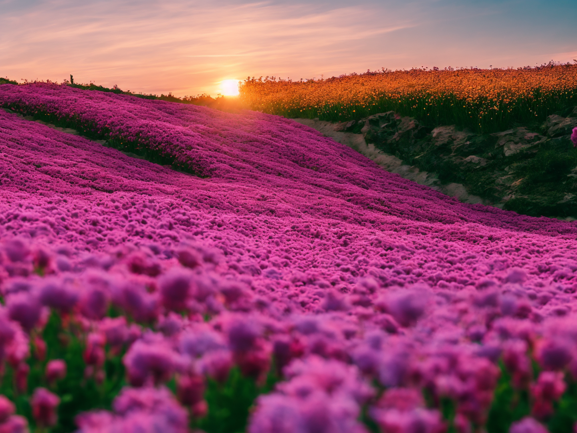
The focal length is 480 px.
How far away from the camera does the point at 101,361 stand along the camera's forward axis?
92.9 inches

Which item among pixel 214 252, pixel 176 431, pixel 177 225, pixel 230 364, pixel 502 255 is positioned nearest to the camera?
pixel 176 431

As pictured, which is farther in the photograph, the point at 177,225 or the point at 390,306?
the point at 177,225

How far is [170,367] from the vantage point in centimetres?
211

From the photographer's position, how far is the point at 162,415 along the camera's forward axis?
5.65 ft

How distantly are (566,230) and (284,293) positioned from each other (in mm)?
11852

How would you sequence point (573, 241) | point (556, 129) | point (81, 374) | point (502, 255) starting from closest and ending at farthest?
point (81, 374), point (502, 255), point (573, 241), point (556, 129)

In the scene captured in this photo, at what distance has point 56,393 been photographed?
2556 mm

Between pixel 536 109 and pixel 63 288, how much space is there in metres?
23.1

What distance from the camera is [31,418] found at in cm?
238

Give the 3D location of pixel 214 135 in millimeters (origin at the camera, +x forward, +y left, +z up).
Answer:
(20276, 3181, 3480)

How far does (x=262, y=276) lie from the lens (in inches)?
243

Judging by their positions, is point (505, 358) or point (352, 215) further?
point (352, 215)

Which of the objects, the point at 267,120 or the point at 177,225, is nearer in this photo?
the point at 177,225

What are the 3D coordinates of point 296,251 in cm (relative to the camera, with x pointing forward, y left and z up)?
(852, -14, -63)

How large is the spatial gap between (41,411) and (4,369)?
74 centimetres

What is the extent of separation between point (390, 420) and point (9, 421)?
56.4 inches

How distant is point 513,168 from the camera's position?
61.5 ft

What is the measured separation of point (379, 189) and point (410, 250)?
9.12 meters

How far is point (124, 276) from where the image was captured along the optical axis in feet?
10.2

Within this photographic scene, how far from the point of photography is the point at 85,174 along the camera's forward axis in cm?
1225

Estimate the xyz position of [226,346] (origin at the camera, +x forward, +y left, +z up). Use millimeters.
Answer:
(2407, 314, -660)

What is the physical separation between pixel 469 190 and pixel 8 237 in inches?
698
